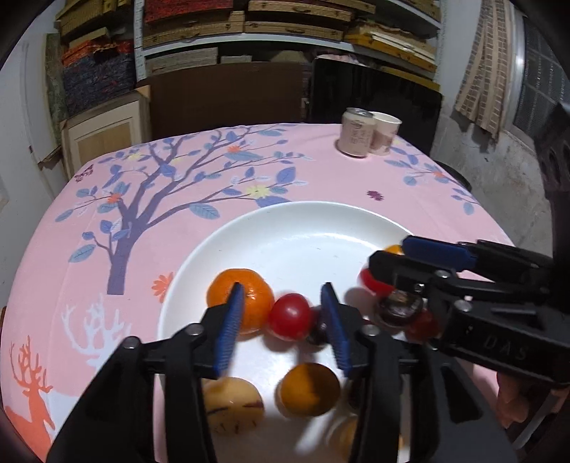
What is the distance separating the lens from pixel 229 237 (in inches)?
7.50

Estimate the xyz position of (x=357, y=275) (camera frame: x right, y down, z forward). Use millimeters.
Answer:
(72, 39, 200)

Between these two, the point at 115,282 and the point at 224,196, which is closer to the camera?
the point at 115,282

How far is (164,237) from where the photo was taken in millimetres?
225

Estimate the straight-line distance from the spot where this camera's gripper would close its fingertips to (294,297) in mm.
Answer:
12

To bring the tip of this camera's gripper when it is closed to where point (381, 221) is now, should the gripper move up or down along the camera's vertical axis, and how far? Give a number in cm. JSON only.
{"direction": "up", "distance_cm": 4.9}

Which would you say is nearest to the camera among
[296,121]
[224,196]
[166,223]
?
[166,223]

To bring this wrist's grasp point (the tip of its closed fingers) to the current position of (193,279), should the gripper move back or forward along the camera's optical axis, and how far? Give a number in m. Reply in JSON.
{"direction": "forward", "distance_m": 0.029}

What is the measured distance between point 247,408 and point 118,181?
0.391 m

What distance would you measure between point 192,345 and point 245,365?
0.293 feet

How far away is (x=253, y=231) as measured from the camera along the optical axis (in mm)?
204

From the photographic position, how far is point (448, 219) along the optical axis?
0.931ft

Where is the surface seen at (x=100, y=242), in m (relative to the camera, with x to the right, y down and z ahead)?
(-0.230, 0.010, 0.207)

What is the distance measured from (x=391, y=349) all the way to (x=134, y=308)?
0.667 feet

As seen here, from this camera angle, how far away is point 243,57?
0.875 m

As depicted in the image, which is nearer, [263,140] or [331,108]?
[263,140]

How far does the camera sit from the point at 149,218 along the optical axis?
0.243 metres

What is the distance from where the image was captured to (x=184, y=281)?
0.499 feet

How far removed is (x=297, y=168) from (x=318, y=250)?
0.596ft

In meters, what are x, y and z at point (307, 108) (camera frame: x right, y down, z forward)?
(0.147, -0.711, 1.079)

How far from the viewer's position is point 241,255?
7.63 inches

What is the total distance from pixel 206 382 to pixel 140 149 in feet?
1.566

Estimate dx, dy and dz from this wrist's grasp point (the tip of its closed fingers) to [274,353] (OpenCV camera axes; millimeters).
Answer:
(-6, 54, 16)

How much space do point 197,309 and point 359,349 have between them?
12.7 cm

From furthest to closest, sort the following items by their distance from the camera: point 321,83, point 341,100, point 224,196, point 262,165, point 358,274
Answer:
point 341,100
point 321,83
point 262,165
point 224,196
point 358,274

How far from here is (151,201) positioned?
0.267 meters
